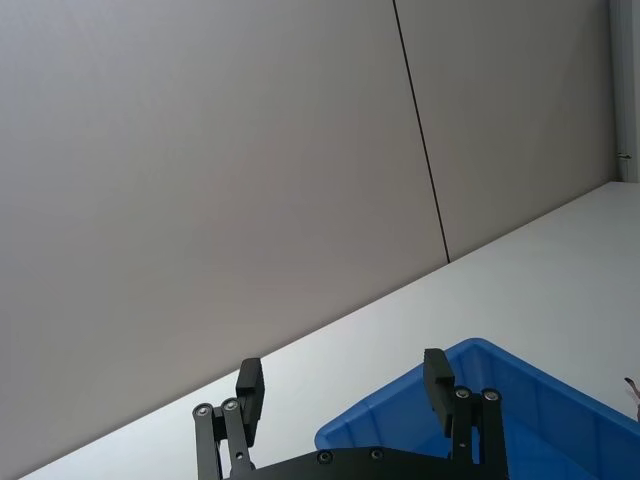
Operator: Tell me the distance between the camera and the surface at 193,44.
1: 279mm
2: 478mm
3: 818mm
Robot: 2
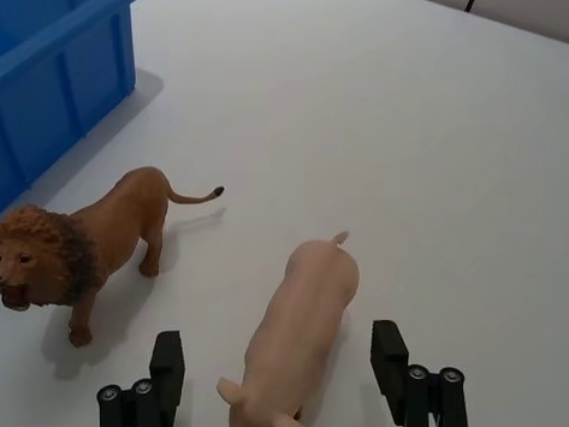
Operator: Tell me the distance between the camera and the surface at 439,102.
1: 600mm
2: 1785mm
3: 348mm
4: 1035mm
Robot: 3
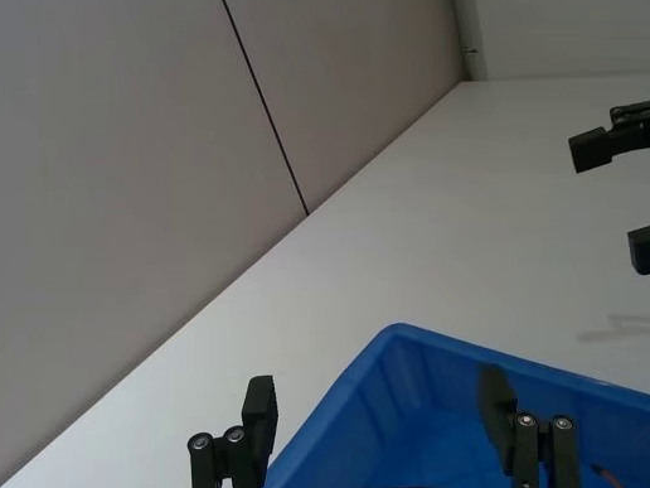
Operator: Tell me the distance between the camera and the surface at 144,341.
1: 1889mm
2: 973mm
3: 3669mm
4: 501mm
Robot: 4
